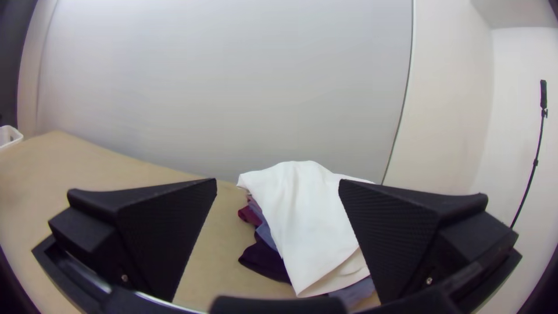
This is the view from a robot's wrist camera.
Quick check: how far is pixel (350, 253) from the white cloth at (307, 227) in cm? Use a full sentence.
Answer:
Between pixel (350, 253) and the white cloth at (307, 227), the distance is 7.8 cm.
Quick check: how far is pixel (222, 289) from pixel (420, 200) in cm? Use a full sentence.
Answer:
Between pixel (222, 289) and pixel (420, 200), the distance is 29.9 cm.
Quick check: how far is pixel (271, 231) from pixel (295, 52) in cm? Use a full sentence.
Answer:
Between pixel (271, 231) and pixel (295, 52), the distance is 52.0 cm.
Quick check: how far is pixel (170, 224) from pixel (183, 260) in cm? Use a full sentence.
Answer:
Between pixel (170, 224) and pixel (183, 260), the distance is 2.1 cm.
